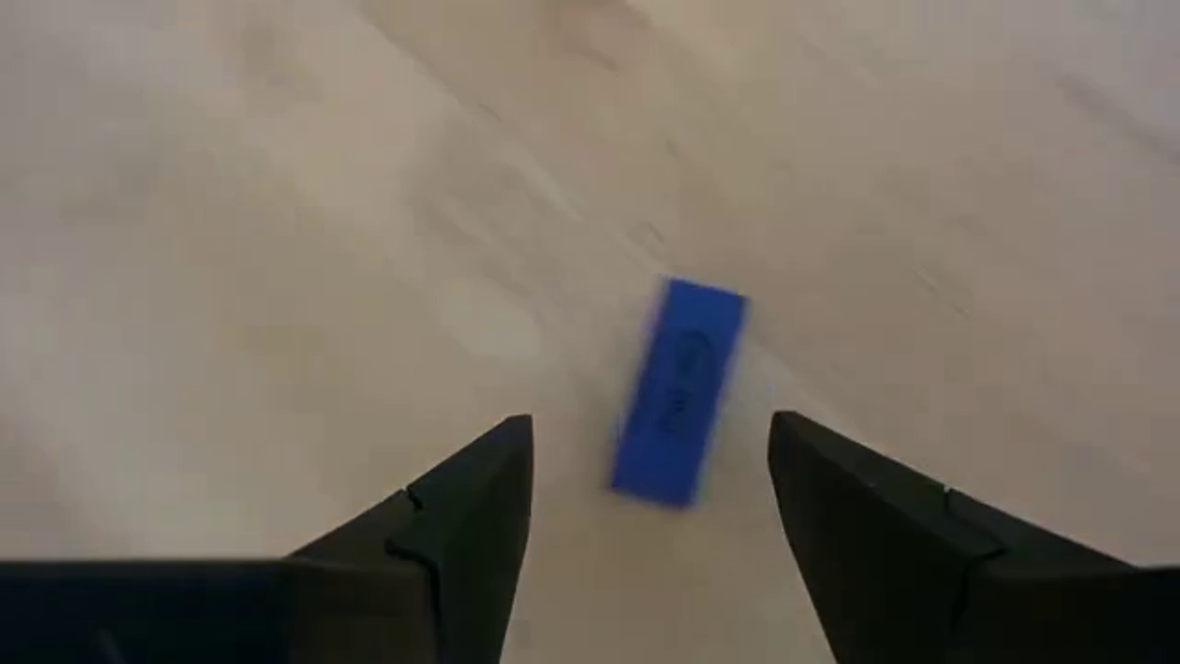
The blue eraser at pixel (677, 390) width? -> 2.0 centimeters.
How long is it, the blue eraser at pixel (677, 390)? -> 5.3 centimeters.
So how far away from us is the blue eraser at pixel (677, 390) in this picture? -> 14.1 centimeters.
